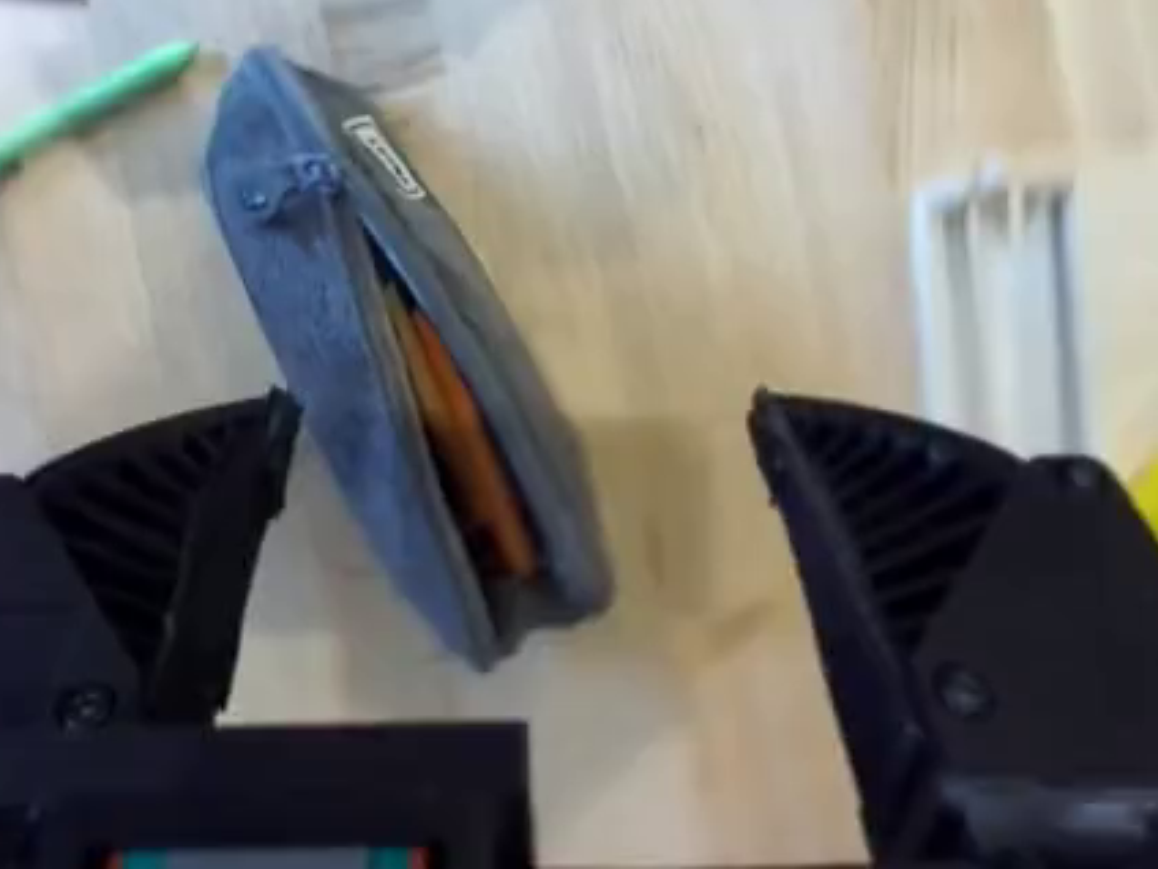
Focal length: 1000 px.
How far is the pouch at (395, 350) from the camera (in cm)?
36.6
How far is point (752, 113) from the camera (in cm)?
43.7
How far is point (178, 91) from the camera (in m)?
0.408
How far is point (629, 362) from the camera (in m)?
0.424
